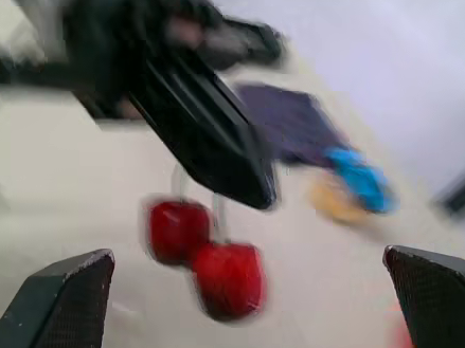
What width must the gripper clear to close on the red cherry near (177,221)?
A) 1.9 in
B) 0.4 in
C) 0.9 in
C
